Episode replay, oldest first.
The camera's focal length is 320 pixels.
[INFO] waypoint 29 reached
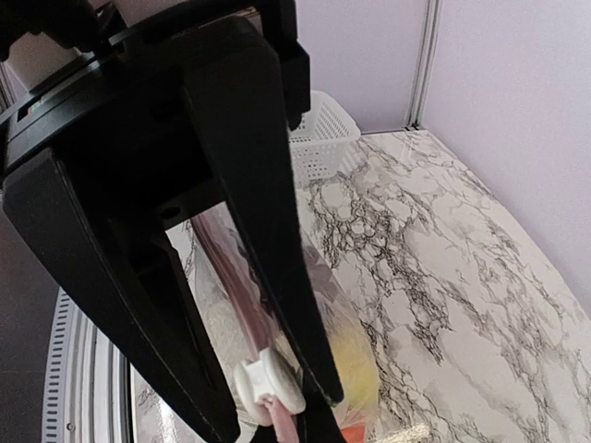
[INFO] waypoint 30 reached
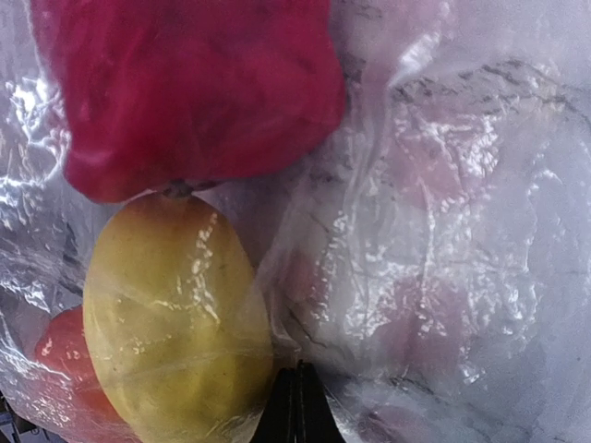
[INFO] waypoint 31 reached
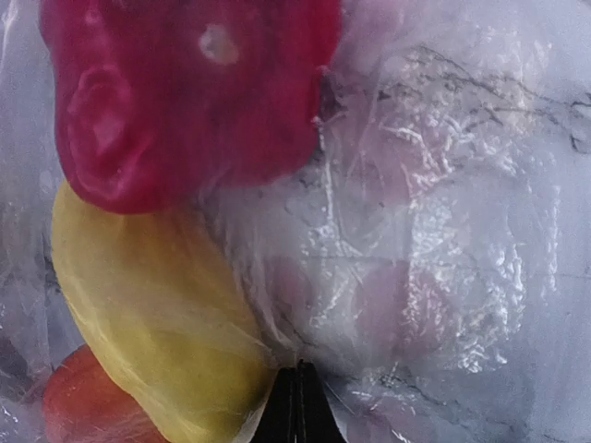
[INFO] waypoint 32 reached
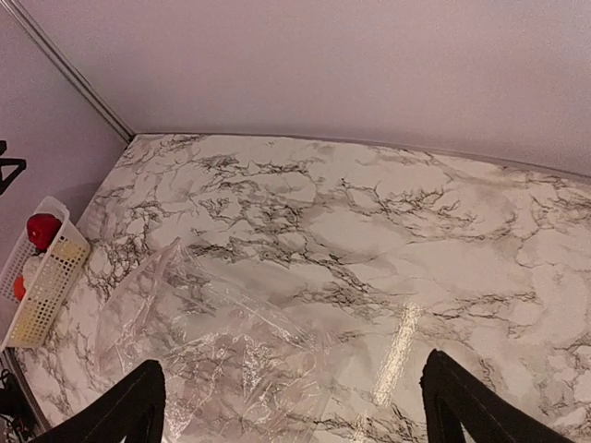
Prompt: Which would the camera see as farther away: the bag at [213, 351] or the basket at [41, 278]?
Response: The basket

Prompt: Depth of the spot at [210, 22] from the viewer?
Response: 404 millimeters

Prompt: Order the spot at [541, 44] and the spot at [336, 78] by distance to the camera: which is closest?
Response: The spot at [541, 44]

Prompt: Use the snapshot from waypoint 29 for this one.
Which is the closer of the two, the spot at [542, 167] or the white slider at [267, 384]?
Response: The white slider at [267, 384]

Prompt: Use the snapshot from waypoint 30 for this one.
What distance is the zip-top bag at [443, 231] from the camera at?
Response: 63 millimeters

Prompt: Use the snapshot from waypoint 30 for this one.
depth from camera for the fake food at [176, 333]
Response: 74 millimeters

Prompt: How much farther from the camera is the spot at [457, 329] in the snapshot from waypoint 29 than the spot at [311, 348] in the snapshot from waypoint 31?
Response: 292 millimeters

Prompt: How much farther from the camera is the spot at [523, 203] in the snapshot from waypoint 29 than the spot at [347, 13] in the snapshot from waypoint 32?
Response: 205 millimeters

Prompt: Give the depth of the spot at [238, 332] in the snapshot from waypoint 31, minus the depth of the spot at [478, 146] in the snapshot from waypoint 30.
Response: 25 millimeters

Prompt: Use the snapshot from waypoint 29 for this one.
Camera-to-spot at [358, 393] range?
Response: 207 millimeters

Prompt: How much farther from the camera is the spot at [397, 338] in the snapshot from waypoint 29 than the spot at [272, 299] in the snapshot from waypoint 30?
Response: 283 millimeters

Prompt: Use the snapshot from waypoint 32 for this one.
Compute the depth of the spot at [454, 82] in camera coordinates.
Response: 328 millimeters

